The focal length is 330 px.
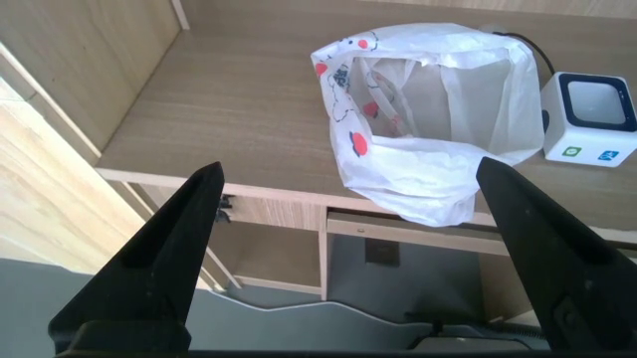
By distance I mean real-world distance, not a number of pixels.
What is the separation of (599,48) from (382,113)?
1.550 feet

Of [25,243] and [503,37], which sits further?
[25,243]

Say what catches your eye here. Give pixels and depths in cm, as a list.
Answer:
- bag (428, 129): 47.6 cm

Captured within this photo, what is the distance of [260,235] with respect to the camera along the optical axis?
3.301 feet

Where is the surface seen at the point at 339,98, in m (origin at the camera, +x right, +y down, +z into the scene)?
(0.027, -0.103, 0.388)

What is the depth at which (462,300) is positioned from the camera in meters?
1.013

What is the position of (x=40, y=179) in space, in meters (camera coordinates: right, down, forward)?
(-0.430, -0.009, 0.504)

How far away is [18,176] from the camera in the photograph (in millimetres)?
508

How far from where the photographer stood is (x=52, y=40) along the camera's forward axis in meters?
0.367

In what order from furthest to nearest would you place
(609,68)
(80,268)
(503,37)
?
(80,268) > (609,68) > (503,37)

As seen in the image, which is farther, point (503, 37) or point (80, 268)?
point (80, 268)

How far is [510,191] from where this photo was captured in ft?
0.337

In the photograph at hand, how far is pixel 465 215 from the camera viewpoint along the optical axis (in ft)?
1.265

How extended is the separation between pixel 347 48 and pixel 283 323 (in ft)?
2.698

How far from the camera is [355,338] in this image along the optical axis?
962 mm

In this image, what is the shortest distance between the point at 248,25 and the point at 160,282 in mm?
643

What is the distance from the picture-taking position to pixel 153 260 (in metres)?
0.083

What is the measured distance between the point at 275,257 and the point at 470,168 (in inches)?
28.70
